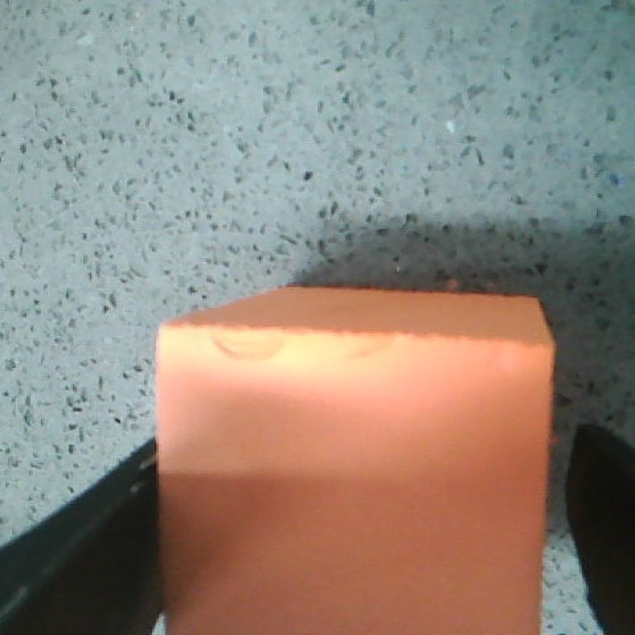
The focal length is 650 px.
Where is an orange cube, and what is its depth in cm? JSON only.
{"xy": [352, 463], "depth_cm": 9.6}
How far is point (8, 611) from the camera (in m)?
0.066
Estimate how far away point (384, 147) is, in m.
0.151
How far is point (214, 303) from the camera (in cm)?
16.2
